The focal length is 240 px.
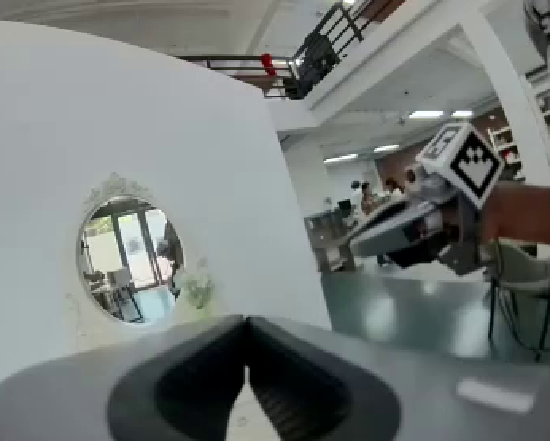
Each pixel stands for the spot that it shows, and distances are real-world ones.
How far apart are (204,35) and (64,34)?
3.04m

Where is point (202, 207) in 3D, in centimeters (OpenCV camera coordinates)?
(-34.3, -5.9, 110.4)

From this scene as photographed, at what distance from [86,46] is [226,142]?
0.95 metres

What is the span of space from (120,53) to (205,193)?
907mm

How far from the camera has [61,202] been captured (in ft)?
2.60

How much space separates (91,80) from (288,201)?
1241mm

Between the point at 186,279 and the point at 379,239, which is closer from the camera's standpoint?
the point at 379,239

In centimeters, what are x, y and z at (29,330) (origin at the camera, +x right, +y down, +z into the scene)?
(-108.1, 53.6, 70.7)

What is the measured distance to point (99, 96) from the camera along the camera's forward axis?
87.2 centimetres

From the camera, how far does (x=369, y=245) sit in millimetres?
245

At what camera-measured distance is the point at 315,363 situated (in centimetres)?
8.0

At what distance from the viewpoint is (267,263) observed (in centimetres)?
126.4

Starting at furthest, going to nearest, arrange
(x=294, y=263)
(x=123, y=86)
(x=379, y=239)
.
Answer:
(x=294, y=263) → (x=123, y=86) → (x=379, y=239)

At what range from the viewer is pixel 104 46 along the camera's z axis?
0.88 metres

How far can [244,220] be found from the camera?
1212 millimetres

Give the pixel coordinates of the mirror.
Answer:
[129,258]

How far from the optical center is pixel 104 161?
0.89 meters

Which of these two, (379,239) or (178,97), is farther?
(178,97)
